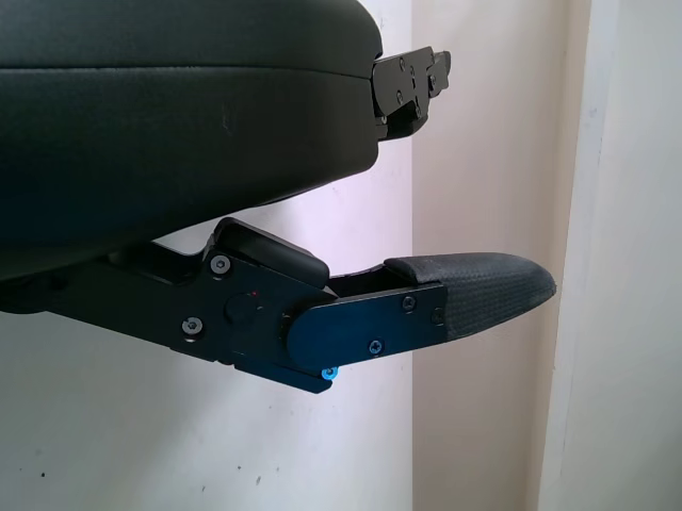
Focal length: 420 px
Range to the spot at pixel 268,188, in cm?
7.3 centimeters
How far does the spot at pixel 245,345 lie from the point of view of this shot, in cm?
10.2 centimeters
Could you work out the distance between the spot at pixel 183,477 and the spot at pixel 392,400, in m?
0.358 meters
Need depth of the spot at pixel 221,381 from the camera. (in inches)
7.7 inches
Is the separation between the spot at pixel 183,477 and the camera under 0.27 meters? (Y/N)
Y
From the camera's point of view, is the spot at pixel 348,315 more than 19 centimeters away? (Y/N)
N
